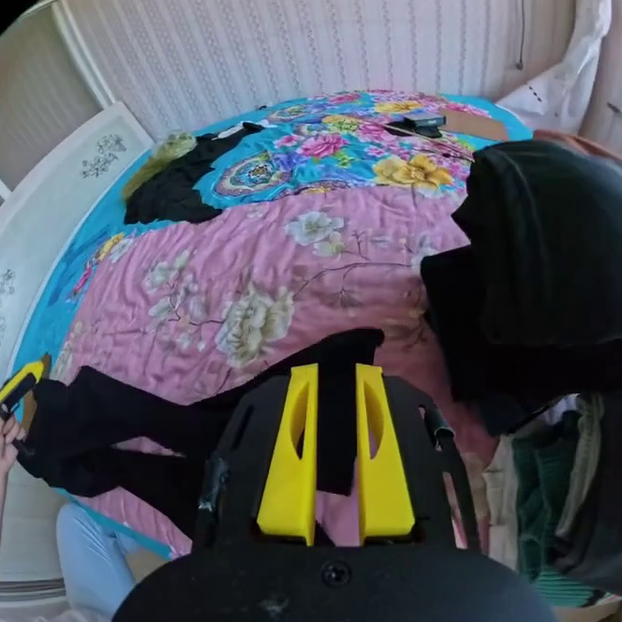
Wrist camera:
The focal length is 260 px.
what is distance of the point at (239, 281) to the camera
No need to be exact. Maybe 23 in.
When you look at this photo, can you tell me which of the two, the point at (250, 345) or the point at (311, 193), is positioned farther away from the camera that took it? Farther: the point at (311, 193)
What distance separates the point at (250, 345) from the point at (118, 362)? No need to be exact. It's about 15 in.
